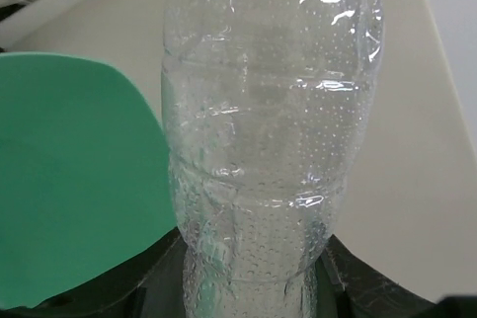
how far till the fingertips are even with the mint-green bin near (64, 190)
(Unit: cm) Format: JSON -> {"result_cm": 14.1}
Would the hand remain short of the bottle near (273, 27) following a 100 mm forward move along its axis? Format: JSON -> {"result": false}
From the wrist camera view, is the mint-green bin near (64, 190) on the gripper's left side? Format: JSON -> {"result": true}
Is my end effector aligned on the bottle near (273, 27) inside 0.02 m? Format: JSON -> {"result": false}
